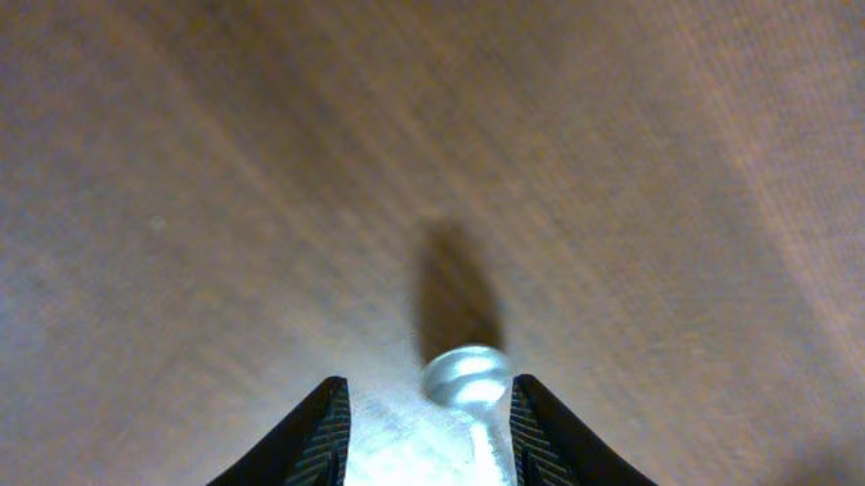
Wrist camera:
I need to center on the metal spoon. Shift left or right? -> right
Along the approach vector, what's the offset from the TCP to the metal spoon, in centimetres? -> 3.6 centimetres
